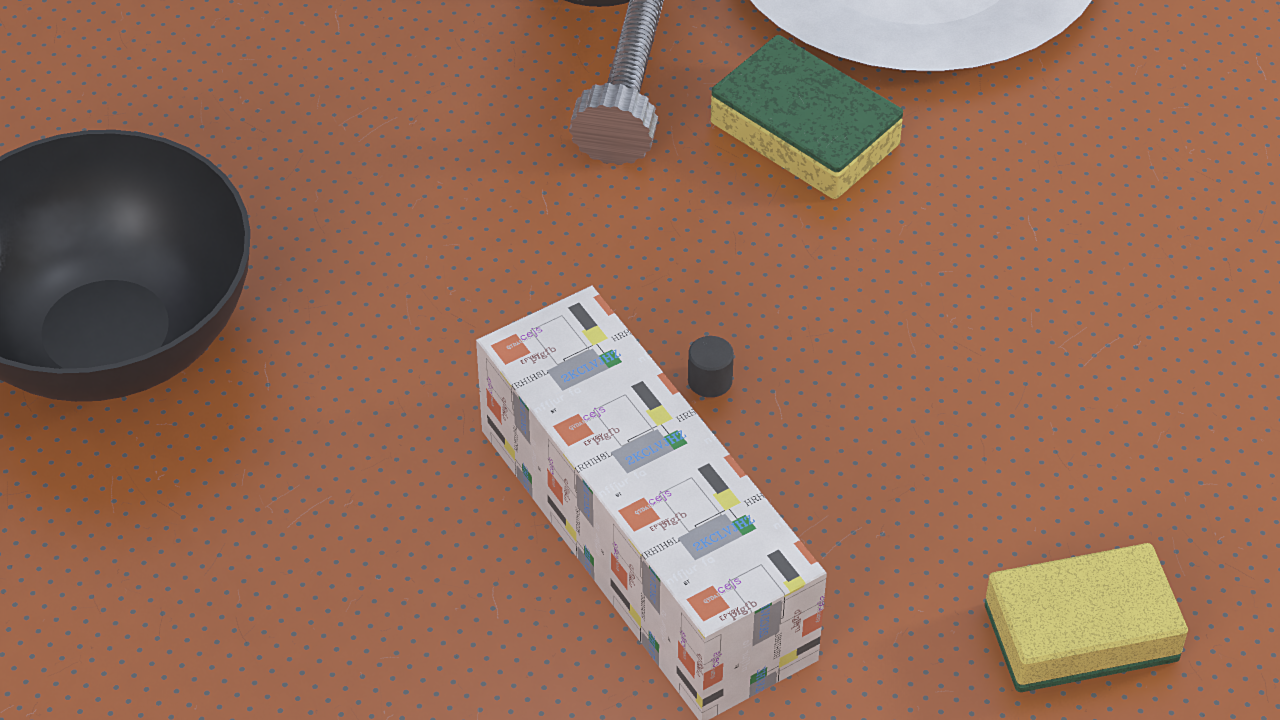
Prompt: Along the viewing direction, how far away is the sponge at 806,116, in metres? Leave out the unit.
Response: 1.58

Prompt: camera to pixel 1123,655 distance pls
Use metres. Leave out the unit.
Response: 1.37

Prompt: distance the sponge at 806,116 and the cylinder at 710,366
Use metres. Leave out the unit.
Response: 0.19

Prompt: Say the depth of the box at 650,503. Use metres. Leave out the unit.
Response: 1.35

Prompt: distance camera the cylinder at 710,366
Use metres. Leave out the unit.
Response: 1.47

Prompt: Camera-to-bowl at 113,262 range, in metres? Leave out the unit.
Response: 1.54

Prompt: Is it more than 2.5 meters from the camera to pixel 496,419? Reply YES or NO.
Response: NO.

